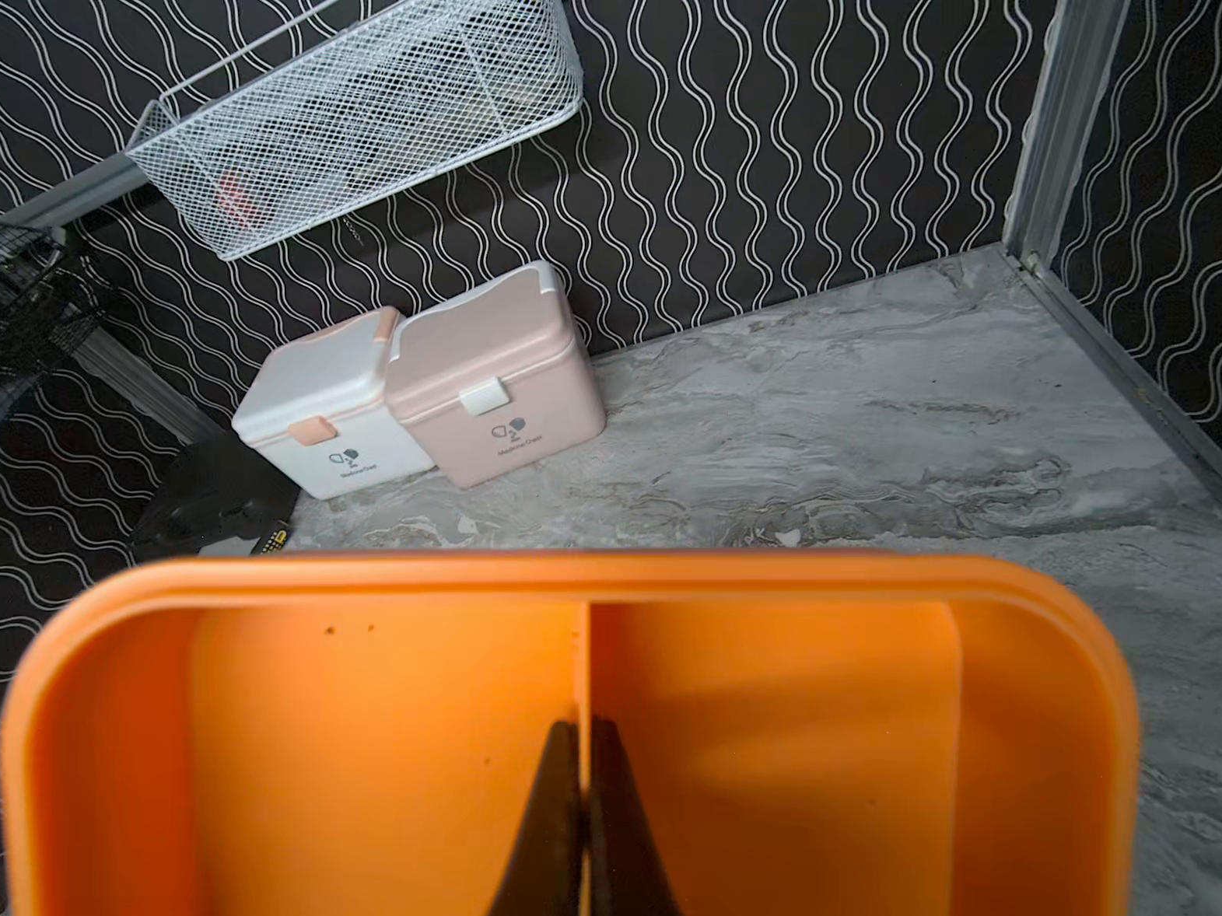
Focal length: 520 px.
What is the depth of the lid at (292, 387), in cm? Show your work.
Actual size ≈ 21.2 cm
Edges: (237, 409), (387, 350)
Apparent size = √((387 - 237)² + (409 - 350)²) = 161 px
Depth = focal length · actual size / apparent size = 520 · 21.2 / 161 = 68.5 cm
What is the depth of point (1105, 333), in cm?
46.8
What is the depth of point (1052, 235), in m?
0.515
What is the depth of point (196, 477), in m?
0.786
